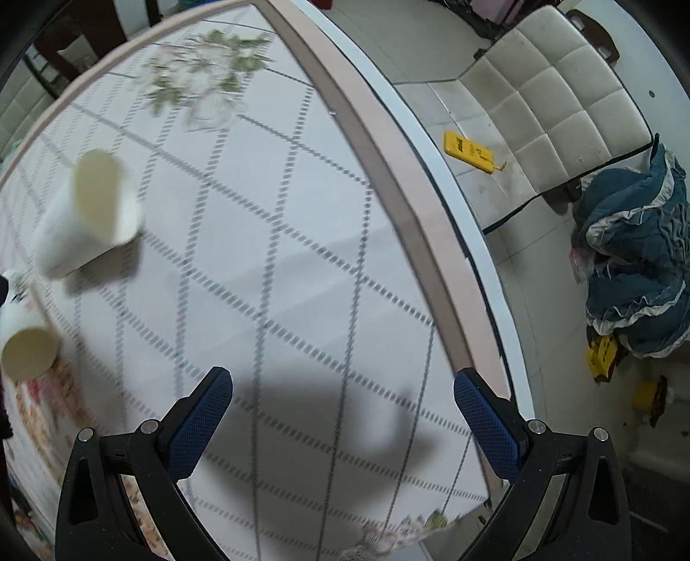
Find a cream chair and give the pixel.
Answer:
[552, 99]

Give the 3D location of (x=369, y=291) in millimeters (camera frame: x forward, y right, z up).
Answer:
(177, 18, 1)

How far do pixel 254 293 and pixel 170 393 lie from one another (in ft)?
0.329

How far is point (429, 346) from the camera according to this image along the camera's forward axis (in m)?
0.182

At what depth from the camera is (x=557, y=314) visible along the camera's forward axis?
108.7 cm

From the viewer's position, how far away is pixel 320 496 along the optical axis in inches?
6.59

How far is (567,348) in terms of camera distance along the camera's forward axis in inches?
43.46

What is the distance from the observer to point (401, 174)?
0.182 meters

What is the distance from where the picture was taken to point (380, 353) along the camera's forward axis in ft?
0.580

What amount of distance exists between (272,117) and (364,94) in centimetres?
8.0

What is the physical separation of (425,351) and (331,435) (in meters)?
0.090

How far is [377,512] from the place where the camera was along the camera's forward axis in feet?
0.569

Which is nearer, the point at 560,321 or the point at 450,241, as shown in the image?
the point at 450,241

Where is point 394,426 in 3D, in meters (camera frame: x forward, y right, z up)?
(0.177, 0.038, -0.098)

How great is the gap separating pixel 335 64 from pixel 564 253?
1571mm

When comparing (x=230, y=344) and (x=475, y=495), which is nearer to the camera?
(x=230, y=344)

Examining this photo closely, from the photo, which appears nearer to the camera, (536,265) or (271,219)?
(271,219)

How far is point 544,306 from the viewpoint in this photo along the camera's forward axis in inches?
42.09
